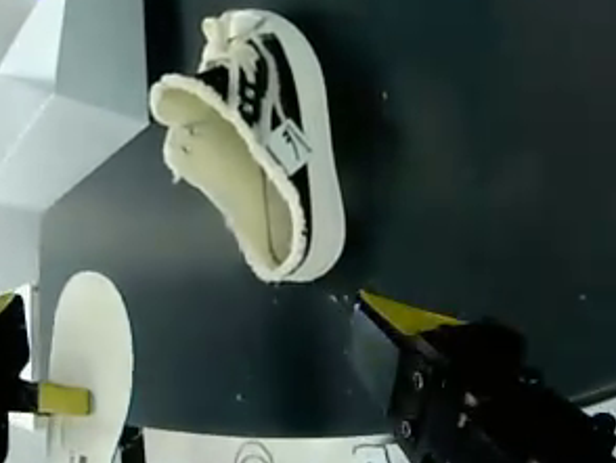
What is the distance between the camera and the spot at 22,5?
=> approx. 149.7 cm
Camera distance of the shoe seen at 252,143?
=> approx. 29.9 cm
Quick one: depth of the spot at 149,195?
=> approx. 52.2 cm
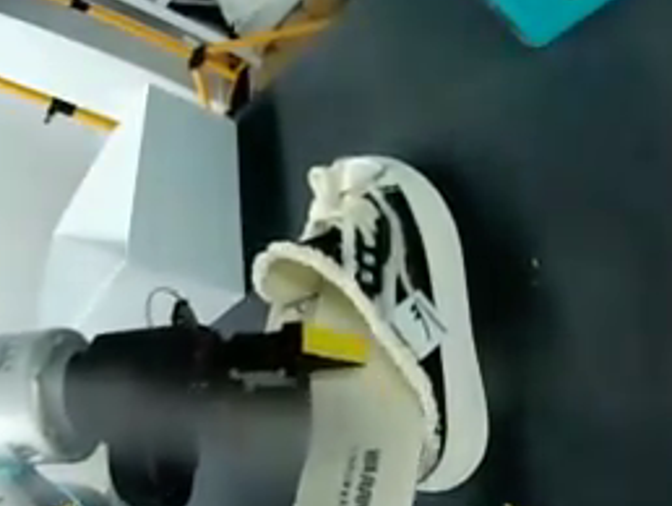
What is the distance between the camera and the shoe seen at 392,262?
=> approx. 35.1 cm
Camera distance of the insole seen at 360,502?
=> approx. 27.3 cm
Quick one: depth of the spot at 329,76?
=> approx. 61.0 cm
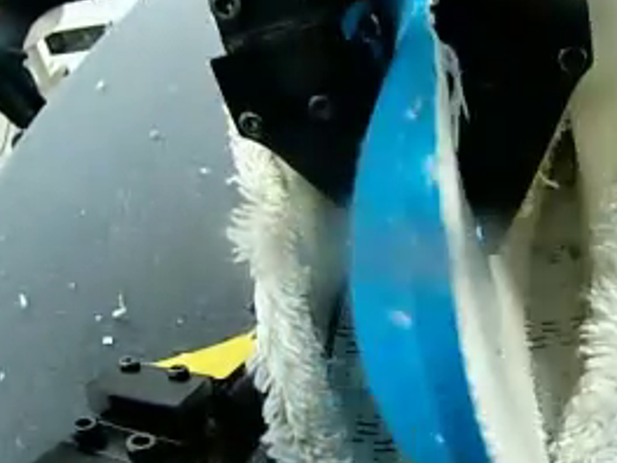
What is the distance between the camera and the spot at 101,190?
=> approx. 18.3 cm
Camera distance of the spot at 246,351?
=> approx. 10.1 cm
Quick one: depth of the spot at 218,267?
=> approx. 15.1 cm
